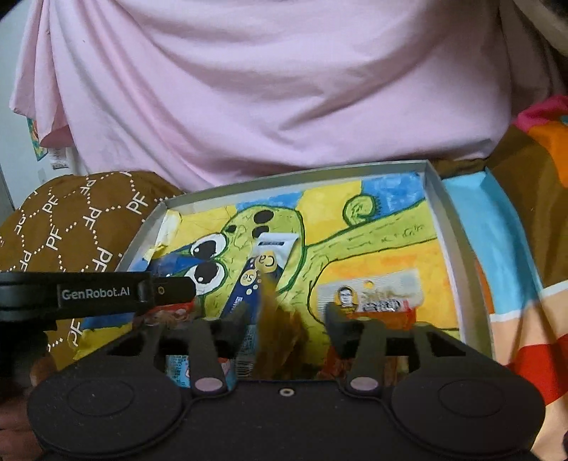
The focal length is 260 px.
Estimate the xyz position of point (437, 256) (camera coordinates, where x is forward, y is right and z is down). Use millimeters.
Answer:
(198, 125, 10)

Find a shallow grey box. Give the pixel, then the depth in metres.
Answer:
(443, 220), 0.208 metres

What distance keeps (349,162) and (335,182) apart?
0.032 metres

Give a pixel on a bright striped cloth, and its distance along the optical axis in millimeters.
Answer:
(514, 266), 163 millimeters

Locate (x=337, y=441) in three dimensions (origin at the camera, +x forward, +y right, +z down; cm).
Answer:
(3.8, 0.9, 3.6)

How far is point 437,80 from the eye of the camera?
24.5cm

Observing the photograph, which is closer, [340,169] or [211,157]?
[340,169]

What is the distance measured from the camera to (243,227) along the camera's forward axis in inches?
11.99

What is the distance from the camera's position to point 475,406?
3.8cm

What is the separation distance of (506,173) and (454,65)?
15.7 centimetres

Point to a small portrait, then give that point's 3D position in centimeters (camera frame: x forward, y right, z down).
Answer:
[345,298], at (19.5, 4.4, 4.0)

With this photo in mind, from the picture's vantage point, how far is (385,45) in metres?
0.228

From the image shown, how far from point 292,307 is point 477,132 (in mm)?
291

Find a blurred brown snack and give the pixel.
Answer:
(280, 329)

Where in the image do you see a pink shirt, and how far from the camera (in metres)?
[248,88], 0.298 metres

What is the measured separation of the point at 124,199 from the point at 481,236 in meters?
0.443

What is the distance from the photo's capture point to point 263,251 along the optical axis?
9.83 inches

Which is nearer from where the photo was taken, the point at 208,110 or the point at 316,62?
the point at 316,62

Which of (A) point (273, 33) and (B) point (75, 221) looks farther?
(B) point (75, 221)

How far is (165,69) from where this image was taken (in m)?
0.310

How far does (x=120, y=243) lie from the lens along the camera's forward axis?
0.301 metres

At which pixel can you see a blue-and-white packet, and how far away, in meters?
(262, 266), 0.234 meters

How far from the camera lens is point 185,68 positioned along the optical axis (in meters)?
0.307
